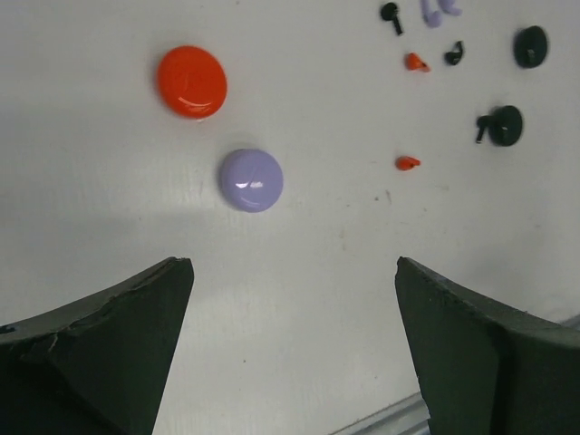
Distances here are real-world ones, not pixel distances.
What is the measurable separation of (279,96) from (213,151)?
7.4cm

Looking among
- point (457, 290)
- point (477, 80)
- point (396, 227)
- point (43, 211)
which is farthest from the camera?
point (477, 80)

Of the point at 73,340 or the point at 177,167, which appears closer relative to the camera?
the point at 73,340

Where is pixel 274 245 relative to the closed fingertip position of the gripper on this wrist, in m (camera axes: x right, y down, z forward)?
(-0.014, 0.003, 0.157)

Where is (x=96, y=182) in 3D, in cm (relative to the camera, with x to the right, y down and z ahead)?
(-13.1, -2.6, 23.8)

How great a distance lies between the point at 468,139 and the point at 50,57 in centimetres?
41.0

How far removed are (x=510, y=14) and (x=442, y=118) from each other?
0.18m

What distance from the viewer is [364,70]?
334 mm

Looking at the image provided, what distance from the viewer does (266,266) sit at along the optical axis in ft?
1.00

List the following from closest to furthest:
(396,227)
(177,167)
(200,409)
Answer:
(177,167), (200,409), (396,227)

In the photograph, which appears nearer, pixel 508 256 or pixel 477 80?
pixel 477 80

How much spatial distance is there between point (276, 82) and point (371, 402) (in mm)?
338

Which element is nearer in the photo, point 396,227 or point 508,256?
point 396,227

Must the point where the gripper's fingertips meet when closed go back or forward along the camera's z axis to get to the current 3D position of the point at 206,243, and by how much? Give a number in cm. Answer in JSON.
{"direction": "forward", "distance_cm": 12.8}

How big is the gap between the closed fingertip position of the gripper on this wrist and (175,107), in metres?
0.16

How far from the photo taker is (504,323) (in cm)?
7.8

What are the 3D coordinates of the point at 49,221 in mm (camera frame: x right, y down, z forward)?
(-156, 0, 227)

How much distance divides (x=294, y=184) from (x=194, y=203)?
88mm

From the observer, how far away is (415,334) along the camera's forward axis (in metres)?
0.12

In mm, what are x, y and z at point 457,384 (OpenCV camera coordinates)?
(43, 42, 90)

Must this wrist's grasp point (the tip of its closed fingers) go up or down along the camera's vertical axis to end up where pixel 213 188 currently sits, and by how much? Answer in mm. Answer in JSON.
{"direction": "up", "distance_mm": 43}

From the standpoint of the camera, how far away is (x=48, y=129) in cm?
22.3

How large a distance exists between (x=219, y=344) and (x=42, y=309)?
0.13 metres

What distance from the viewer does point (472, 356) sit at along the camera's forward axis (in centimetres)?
8.2

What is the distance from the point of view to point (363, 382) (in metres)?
0.37

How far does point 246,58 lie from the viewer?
0.915 ft

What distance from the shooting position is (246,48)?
10.97 inches
